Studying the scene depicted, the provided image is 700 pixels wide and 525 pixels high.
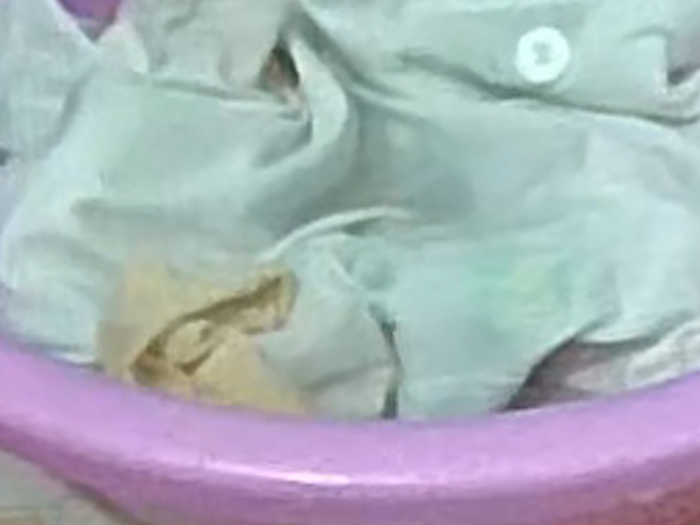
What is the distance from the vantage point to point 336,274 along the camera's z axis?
598mm

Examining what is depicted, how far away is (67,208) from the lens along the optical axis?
0.591 m

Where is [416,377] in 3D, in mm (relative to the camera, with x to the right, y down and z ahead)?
(22, 38, 584)

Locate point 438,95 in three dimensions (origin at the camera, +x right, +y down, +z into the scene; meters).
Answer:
(0.033, -0.062, 0.664)

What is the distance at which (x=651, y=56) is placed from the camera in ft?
2.133

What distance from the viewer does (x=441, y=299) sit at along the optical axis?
0.574 metres

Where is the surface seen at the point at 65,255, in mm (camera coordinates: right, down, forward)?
(-92, -2, 582)

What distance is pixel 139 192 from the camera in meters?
0.595

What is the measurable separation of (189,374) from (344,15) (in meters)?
0.187

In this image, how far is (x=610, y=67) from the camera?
2.138 ft

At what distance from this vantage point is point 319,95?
66.6 centimetres

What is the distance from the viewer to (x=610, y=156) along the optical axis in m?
0.611

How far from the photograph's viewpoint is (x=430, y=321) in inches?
22.70
